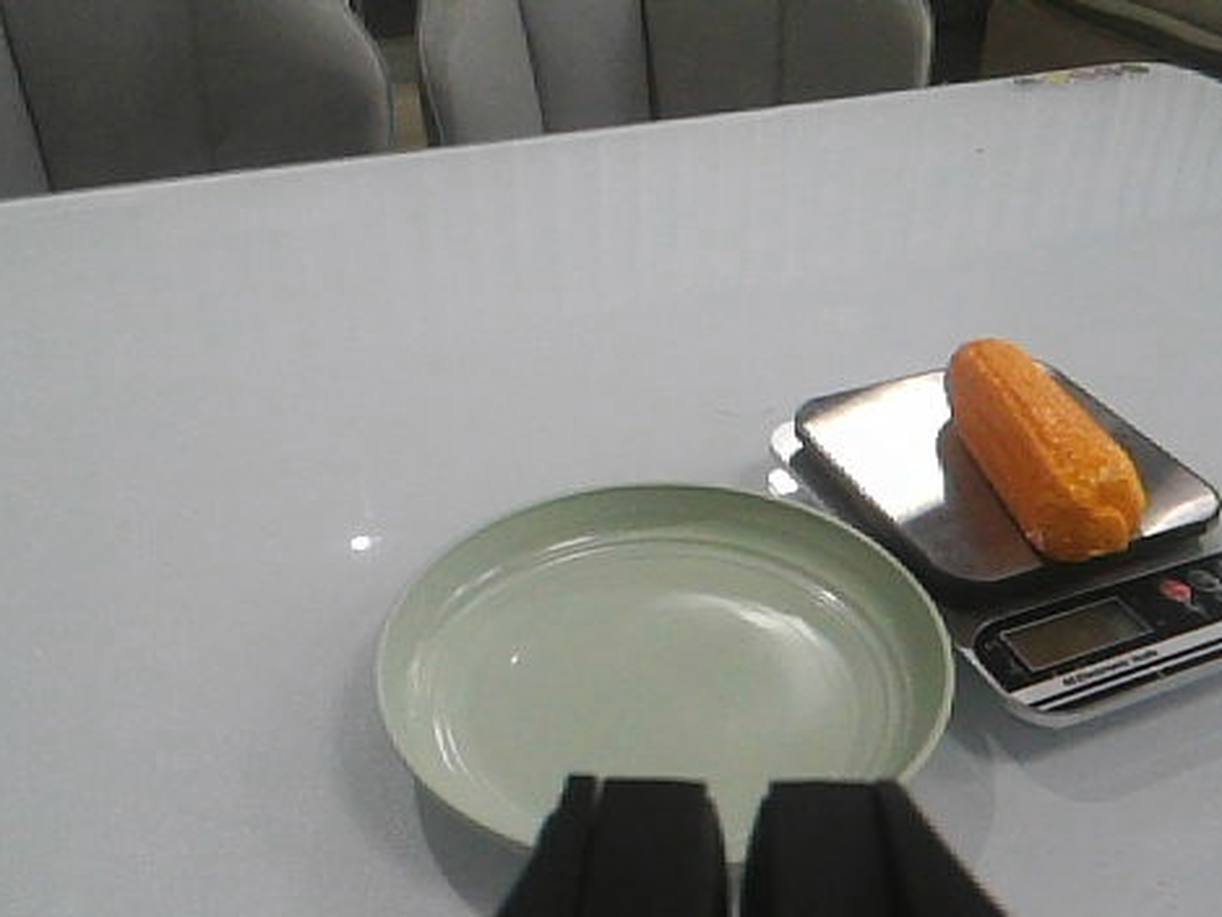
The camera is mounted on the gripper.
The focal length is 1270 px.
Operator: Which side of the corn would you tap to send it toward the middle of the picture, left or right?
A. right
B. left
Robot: A
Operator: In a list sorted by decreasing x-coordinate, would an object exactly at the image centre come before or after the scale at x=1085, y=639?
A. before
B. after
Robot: B
